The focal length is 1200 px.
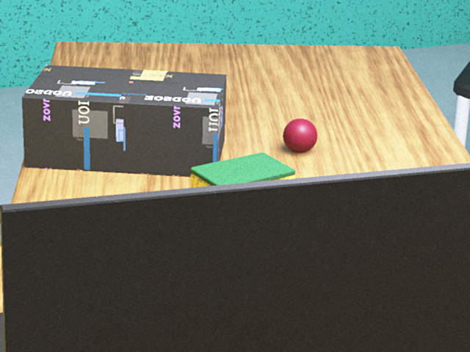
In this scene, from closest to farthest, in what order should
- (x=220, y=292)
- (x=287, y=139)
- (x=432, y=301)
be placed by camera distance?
(x=220, y=292)
(x=432, y=301)
(x=287, y=139)

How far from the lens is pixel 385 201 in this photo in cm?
74.3

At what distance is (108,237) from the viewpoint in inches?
27.43

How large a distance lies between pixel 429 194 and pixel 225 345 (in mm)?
161

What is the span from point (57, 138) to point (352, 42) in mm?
3210

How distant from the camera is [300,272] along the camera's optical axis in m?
0.752

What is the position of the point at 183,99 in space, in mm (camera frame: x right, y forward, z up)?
(-55, 1288, 83)

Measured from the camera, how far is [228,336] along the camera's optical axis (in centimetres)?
76.1

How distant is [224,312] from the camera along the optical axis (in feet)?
2.461

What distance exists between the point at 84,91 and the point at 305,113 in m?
0.323

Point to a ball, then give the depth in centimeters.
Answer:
[299,136], 135.2 centimeters

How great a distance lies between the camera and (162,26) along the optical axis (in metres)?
4.083

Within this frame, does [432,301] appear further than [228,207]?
Yes

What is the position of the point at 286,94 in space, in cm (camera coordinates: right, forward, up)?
(6.7, 156.8, 10.6)

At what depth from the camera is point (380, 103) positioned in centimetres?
154.8

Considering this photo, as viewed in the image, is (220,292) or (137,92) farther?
(137,92)

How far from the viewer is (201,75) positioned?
1.368 metres

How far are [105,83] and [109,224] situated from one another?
2.148 ft
